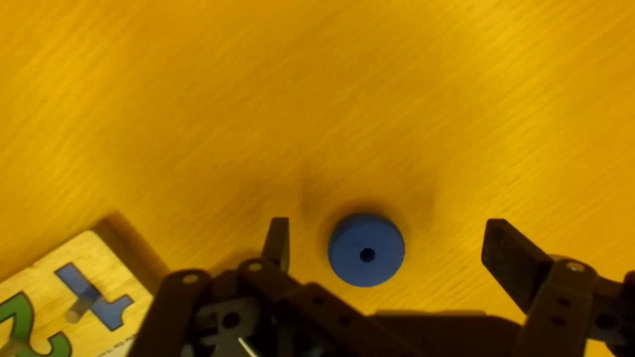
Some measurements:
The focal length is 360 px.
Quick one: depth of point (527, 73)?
169mm

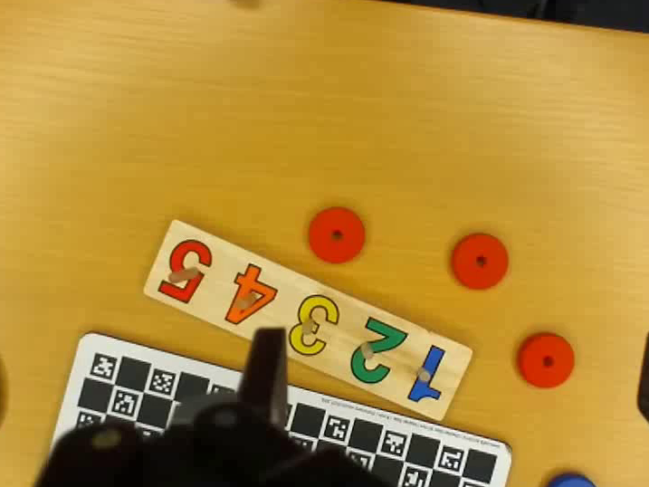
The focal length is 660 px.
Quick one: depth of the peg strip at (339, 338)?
438mm

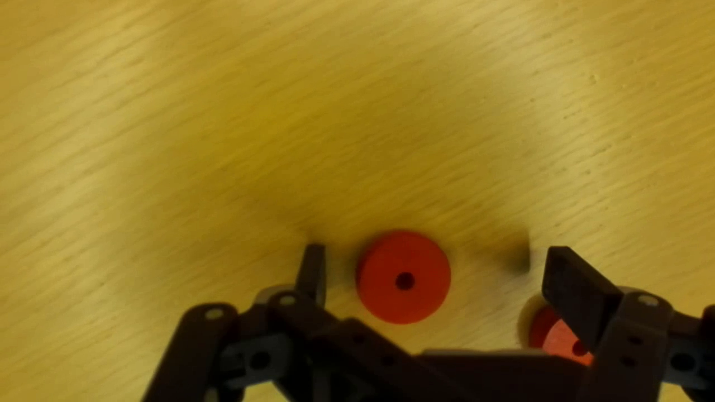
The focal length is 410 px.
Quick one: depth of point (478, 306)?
173mm

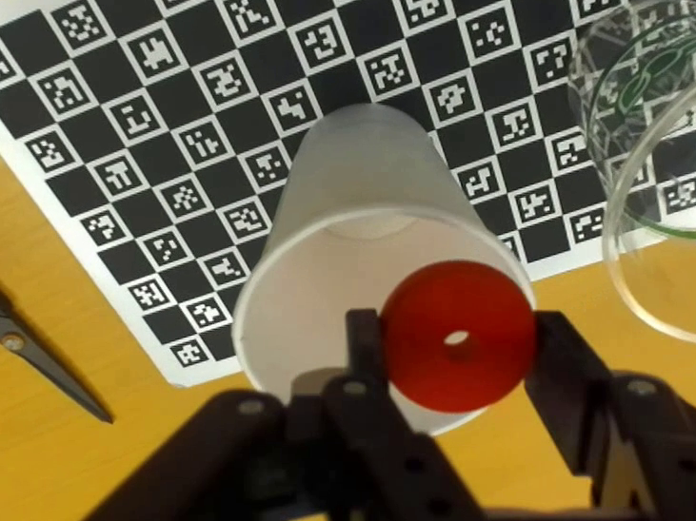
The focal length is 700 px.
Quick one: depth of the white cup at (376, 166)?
201mm

